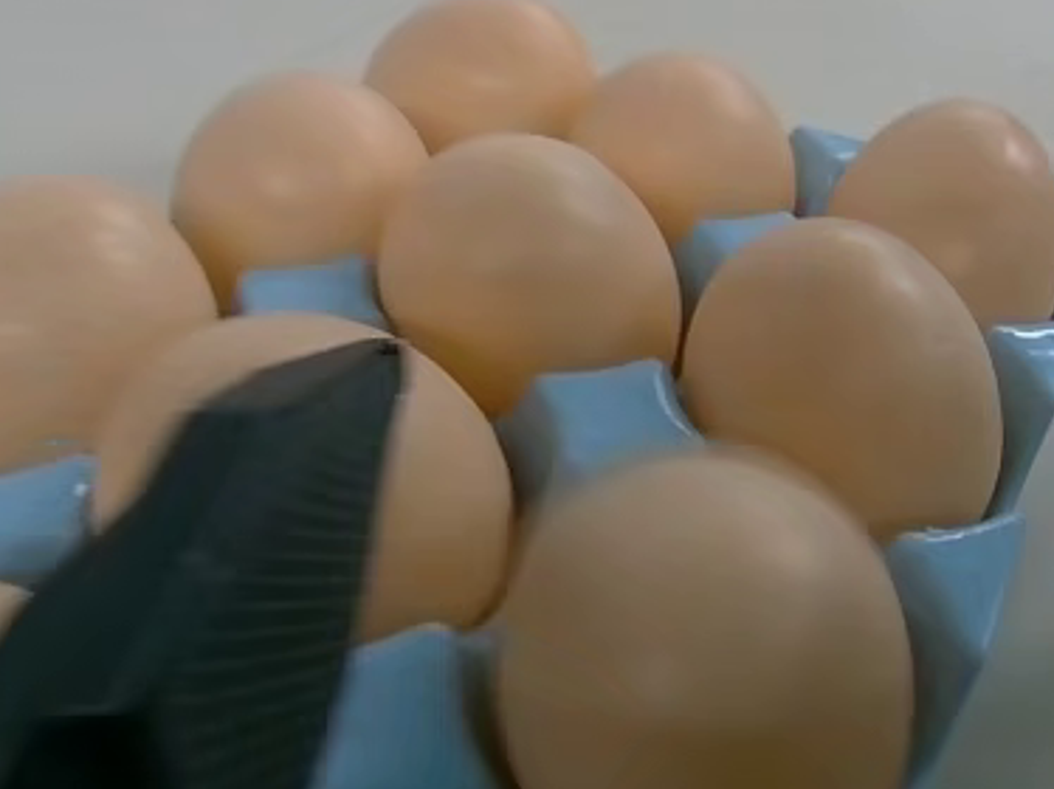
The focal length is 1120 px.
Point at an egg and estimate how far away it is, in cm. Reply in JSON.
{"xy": [703, 674], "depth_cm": 9.6}
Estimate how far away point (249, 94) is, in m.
0.182
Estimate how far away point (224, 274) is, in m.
0.172
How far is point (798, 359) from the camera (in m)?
0.142
